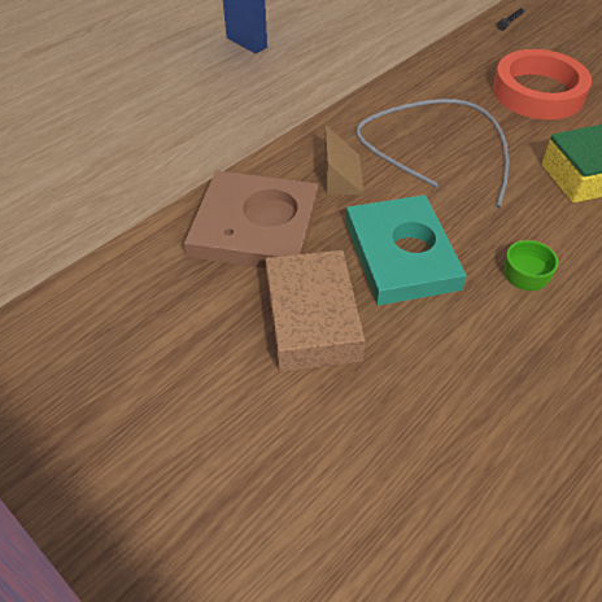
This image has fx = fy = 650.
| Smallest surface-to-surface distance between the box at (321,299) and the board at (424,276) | 1.9 cm |
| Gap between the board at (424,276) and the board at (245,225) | 3.0 cm |
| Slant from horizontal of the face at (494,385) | 0° |
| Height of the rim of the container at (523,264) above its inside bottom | 1.5 cm |
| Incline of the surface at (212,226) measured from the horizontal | 0° |
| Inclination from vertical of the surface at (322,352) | 1° |
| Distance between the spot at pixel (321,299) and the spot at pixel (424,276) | 9.2 cm |
